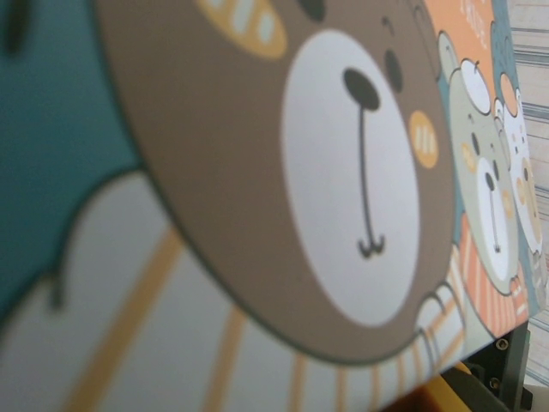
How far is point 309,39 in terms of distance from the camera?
0.038m

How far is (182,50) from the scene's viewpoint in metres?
0.029

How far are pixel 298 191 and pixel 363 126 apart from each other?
0.047 feet

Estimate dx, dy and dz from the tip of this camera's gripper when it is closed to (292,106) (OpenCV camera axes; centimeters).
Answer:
(0.1, -4.4, -5.9)

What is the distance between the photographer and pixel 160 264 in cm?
2.6

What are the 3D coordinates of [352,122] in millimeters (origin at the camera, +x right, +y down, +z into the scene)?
(10, -10, 40)

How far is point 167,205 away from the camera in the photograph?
0.087 feet

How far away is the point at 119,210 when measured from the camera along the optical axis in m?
0.024

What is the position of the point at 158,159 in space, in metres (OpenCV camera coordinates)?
(-0.009, -0.004, 0.026)

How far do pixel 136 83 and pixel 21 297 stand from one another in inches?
0.67

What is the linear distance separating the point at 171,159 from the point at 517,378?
16.0cm

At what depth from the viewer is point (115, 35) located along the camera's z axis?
0.025 meters

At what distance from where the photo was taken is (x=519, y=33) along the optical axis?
1.551 feet

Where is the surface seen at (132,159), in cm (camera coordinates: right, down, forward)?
(-1.1, -0.3, 2.5)

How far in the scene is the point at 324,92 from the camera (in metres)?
0.038

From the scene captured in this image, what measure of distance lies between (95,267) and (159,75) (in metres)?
0.016

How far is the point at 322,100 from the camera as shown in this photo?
0.038 m

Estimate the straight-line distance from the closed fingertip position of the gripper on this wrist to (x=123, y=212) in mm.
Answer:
78

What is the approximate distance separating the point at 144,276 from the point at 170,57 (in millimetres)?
18
